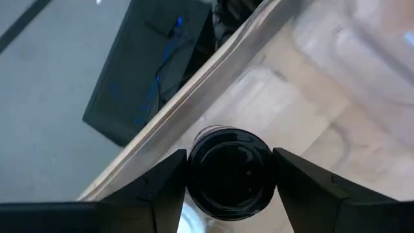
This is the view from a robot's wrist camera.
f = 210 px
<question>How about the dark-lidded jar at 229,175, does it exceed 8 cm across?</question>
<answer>no</answer>
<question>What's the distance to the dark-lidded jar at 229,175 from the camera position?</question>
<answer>9.9 cm</answer>
